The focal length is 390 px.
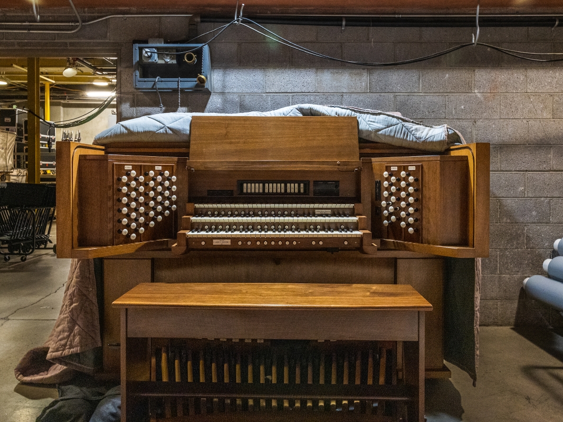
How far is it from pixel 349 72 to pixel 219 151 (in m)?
1.65

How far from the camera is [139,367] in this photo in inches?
82.9

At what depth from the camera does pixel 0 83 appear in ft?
38.2

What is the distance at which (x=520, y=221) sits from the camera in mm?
3403

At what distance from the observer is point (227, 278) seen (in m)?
2.36

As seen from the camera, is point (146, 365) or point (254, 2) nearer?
point (146, 365)

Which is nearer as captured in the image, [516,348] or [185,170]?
[185,170]

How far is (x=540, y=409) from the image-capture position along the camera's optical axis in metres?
2.18

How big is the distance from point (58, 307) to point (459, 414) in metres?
3.75

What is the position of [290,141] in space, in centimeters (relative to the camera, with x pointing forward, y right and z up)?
(234, 6, 42)

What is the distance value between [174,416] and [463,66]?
341cm

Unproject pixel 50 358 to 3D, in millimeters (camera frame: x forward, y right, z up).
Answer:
(2188, -1321, -846)

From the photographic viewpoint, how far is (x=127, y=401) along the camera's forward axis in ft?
6.00

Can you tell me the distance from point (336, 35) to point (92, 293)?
2.76 meters

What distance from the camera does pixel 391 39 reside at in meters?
3.35

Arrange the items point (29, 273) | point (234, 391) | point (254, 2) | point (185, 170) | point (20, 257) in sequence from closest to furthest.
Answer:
point (234, 391)
point (185, 170)
point (254, 2)
point (29, 273)
point (20, 257)

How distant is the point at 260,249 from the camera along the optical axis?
215 cm

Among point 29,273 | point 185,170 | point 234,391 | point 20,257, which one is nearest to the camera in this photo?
point 234,391

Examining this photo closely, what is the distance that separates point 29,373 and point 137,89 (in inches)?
89.8

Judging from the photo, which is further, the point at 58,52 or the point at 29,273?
the point at 29,273

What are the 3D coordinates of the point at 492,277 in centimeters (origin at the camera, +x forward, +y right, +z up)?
(341, 181, -57)

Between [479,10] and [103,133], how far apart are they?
313cm

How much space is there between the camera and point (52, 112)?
1441 cm
